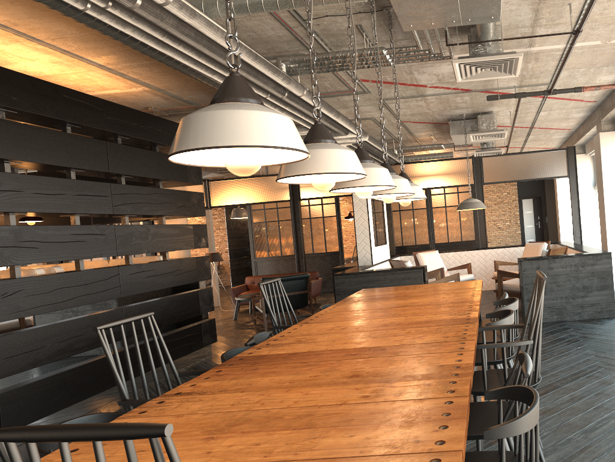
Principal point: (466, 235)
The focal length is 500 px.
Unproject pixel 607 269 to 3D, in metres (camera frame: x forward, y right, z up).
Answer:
(6.27, 1.78, -0.42)

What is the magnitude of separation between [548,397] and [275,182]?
345 inches

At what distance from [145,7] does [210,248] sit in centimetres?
883

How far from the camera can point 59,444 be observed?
2.87 ft

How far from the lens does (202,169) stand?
11632 millimetres

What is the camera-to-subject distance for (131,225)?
4.84 m

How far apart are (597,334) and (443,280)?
7.88 feet

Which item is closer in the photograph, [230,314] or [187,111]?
[187,111]

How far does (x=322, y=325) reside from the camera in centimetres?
302

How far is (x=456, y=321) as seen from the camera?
9.12ft

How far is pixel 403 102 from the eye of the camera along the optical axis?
23.1 feet

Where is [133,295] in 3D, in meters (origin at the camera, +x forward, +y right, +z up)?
(4.78, -3.18, -0.56)

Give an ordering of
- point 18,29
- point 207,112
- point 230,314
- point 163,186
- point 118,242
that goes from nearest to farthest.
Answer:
point 207,112 → point 18,29 → point 118,242 → point 163,186 → point 230,314

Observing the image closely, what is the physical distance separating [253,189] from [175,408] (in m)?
9.88

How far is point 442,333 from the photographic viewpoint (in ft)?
8.18

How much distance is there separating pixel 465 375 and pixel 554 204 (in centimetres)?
1535

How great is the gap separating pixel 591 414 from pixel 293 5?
3328 mm

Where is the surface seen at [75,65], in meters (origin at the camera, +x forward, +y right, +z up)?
(4.68, -3.66, 1.59)

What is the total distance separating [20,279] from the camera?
365 centimetres

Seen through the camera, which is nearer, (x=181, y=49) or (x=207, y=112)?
(x=207, y=112)

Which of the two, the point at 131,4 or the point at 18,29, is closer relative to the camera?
the point at 131,4

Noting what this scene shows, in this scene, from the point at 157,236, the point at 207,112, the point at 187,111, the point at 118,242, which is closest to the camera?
the point at 207,112

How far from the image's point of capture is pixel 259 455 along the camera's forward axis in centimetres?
125
